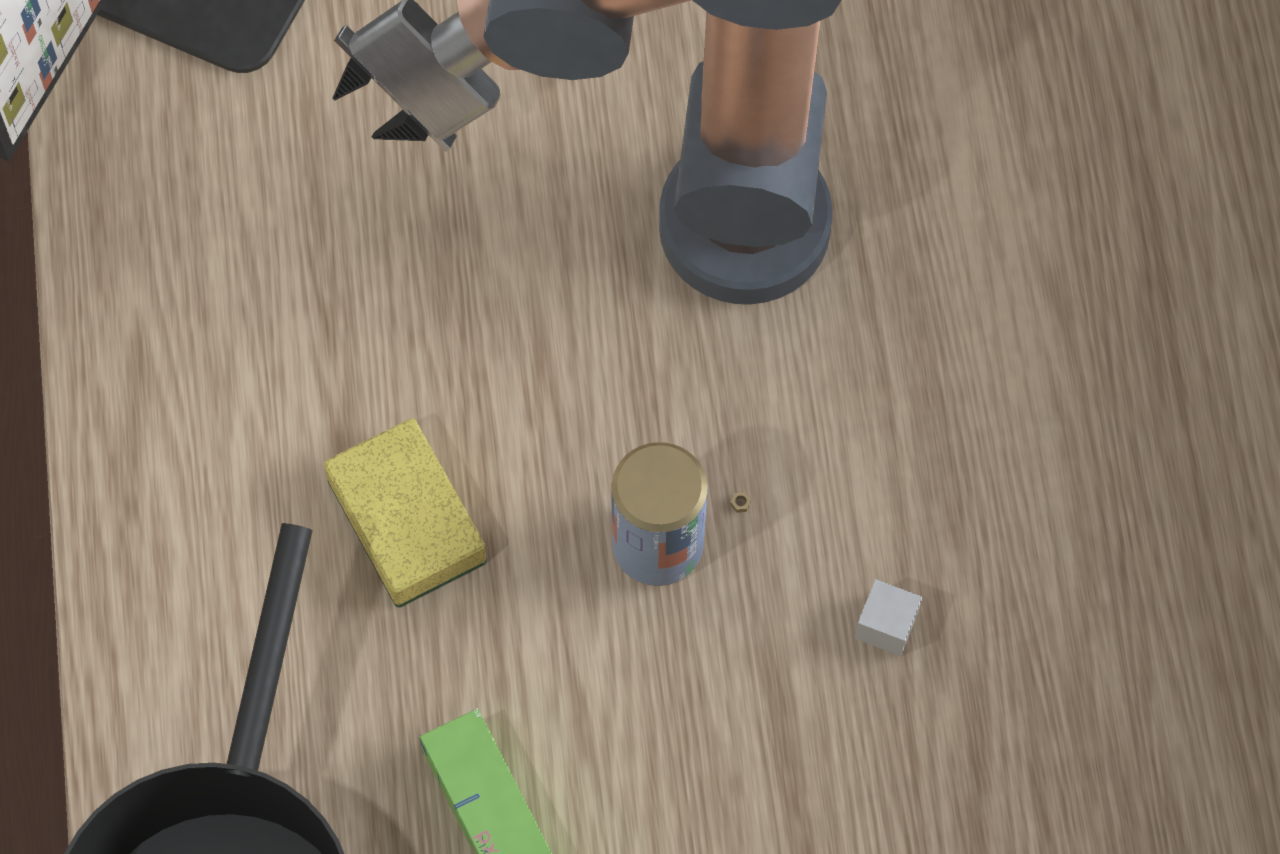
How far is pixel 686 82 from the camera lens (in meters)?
2.469

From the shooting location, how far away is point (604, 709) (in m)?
2.283

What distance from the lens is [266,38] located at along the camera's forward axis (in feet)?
8.103

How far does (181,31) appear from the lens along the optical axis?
247.2cm

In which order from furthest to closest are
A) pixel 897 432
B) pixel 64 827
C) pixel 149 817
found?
pixel 64 827, pixel 897 432, pixel 149 817

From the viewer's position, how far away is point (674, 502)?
2212mm

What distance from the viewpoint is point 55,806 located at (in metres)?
2.927

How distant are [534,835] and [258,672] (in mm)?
222

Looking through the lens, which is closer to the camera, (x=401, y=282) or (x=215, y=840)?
(x=215, y=840)

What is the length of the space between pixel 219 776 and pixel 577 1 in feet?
1.871

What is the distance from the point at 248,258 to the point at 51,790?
2.406ft

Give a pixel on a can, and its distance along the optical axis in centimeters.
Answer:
[658,513], 220.8 centimeters

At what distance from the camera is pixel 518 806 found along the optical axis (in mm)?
2217

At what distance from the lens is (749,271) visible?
7.782ft

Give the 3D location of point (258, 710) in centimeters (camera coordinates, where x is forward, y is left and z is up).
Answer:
(215.6, 25.5, -18.9)

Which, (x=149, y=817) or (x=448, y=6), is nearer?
(x=149, y=817)

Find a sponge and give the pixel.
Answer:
(405,512)

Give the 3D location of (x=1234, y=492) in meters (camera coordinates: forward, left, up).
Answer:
(2.347, -0.433, -0.048)

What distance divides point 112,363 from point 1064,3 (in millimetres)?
779
